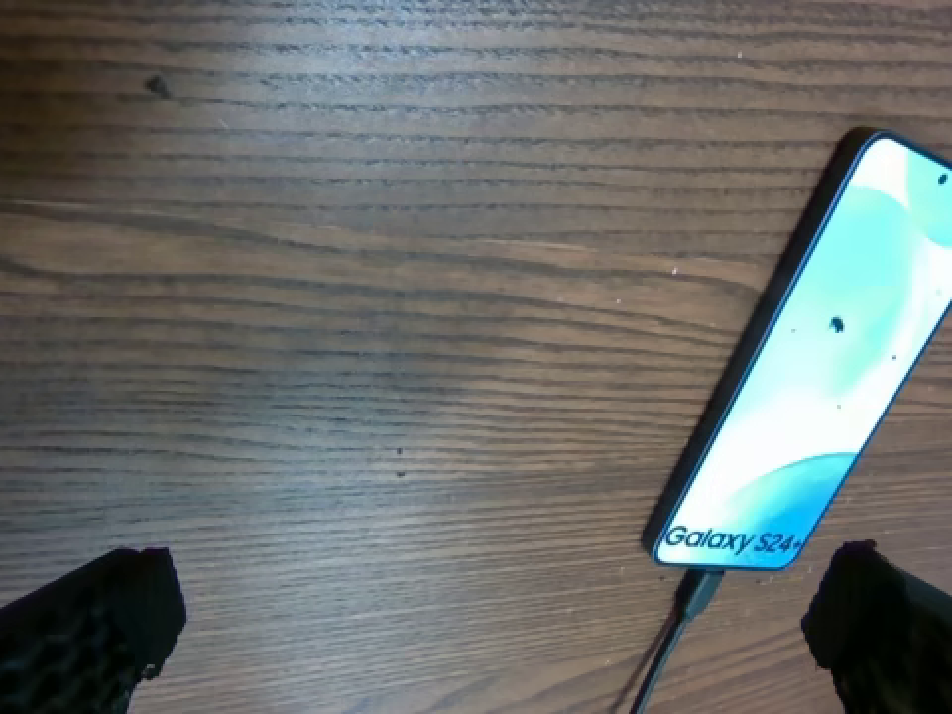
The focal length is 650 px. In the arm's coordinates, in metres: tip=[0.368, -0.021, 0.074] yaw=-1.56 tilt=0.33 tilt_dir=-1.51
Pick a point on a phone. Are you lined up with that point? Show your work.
Phone: pixel (901, 217)
Spot straight below the gripper: (360, 359)
Offset right in the image: about 0.167 m
Offset up in the image: about 0.027 m
Image right, in the arm's axes = (cos(yaw), sin(yaw)) = (cos(-1.56), sin(-1.56)) = (0.011, -1.000)
Image up, in the arm's axes = (-sin(yaw), cos(yaw)) = (1.000, 0.011)
Move = offset right * image right + offset up * image up = 0.167 * (0.011, -1.000) + 0.027 * (1.000, 0.011) = (0.029, -0.167) m
Goal = tip + move = (0.368, -0.021) + (0.029, -0.167) = (0.397, -0.188) m
Distance to move = sqrt(0.029^2 + (-0.167)^2) = 0.169 m
Lined up (within 0.02 m)? 0.169 >= 0.02, so no
